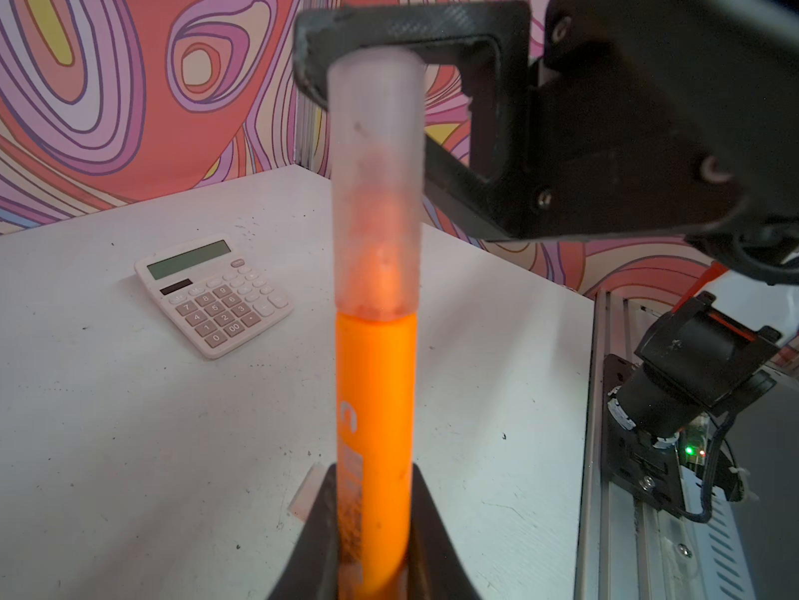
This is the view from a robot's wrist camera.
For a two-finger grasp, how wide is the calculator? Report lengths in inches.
Somewhere near 4.5 inches.
